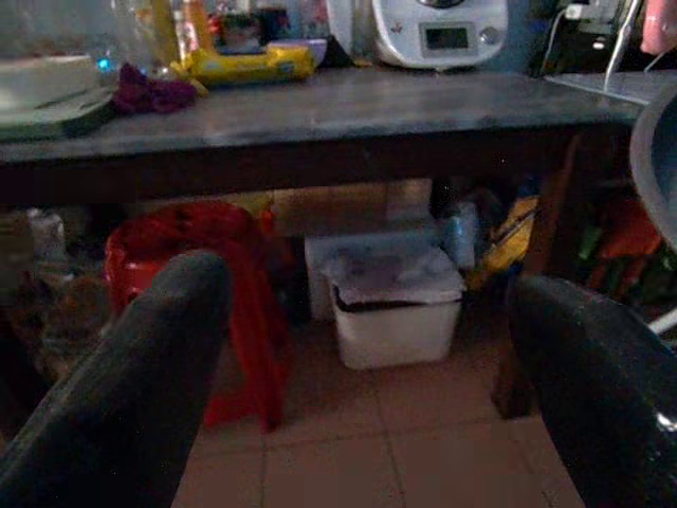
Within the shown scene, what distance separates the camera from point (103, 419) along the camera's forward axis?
5.6cm

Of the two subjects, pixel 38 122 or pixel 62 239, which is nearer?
pixel 38 122

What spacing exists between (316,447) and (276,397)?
5.42 inches

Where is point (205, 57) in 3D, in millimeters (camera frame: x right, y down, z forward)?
(-247, -355, 767)

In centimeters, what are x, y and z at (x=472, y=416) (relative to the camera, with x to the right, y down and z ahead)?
(29.8, 37.2, 97.9)

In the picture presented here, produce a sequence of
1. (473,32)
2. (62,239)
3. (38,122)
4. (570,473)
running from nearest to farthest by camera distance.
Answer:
(570,473) < (38,122) < (473,32) < (62,239)

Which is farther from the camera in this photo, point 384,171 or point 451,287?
point 451,287

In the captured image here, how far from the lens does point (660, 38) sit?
2.620ft

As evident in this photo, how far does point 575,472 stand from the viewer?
0.074 m

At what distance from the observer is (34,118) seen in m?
0.535

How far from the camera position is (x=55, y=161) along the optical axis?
0.515 metres

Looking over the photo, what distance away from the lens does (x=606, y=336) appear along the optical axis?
0.227ft

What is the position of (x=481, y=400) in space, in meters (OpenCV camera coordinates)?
(0.331, 0.347, 1.014)

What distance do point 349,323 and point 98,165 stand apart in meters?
0.627

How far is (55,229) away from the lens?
1014 millimetres

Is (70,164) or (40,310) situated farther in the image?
(40,310)

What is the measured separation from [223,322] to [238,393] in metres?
0.867

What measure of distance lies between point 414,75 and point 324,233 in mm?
459

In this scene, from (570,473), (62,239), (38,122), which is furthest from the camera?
(62,239)

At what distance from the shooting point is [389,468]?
88.6 centimetres

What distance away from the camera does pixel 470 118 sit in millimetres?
561

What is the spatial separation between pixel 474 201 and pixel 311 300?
529 millimetres

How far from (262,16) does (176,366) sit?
1.097 metres
